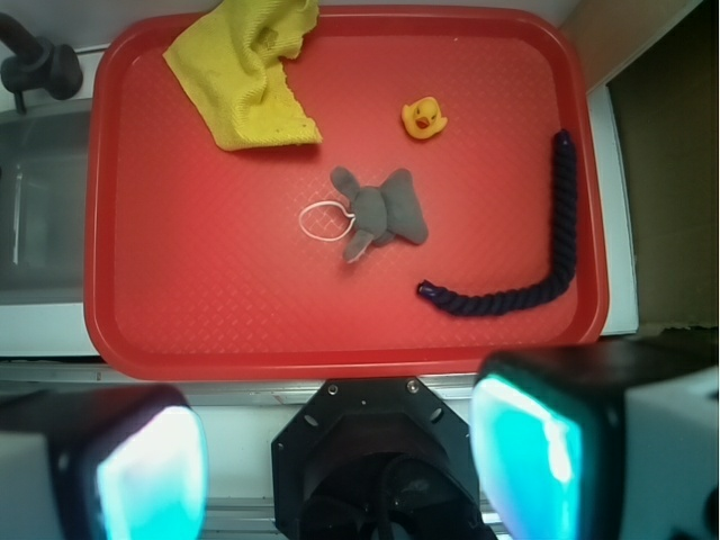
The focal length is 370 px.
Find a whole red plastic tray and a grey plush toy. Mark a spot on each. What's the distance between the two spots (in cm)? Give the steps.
Whole red plastic tray: at (204, 305), depth ≈ 28.4 cm
Grey plush toy: at (388, 208), depth ≈ 26.0 cm
Gap across the image ≈ 15.5 cm
Depth gap = 28.4 - 26.0 = 2.4 cm
Straight-line distance = √(gap across the image² + depth gap²) = √(15.5² + 2.4²) = 15.7 cm
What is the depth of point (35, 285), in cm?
29.7
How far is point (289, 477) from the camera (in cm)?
25.9
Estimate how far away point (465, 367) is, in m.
0.270
